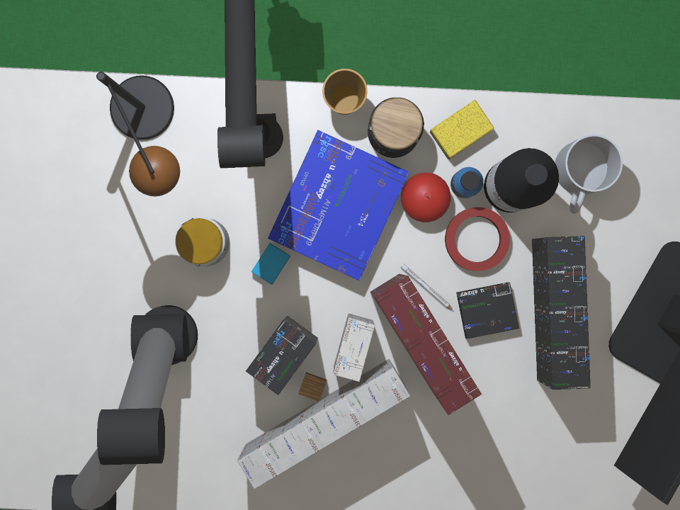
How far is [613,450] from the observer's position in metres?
2.247

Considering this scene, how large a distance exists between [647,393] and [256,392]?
2.134ft

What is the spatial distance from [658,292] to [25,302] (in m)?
1.051

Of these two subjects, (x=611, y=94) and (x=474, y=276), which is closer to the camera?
(x=474, y=276)

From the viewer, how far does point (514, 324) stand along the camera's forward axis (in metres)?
2.219

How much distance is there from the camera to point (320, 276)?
224.9cm

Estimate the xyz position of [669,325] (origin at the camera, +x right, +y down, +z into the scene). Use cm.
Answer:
(52.6, 11.3, 216.0)

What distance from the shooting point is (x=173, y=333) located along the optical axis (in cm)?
210.3

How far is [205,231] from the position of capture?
2131 millimetres

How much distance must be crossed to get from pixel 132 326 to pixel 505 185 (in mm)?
617

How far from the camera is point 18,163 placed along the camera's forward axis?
2250 millimetres

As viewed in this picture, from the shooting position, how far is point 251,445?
2164 millimetres

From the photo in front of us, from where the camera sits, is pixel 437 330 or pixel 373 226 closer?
pixel 437 330

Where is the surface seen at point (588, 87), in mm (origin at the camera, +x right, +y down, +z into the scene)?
(574, -387, 3123)

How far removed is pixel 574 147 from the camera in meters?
2.245

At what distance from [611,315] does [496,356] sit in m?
0.204

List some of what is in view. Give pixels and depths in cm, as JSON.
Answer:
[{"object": "block", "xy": [312, 387], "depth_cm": 221.9}, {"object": "ball", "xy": [161, 168], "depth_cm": 185.2}]

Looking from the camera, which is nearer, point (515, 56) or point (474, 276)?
point (474, 276)
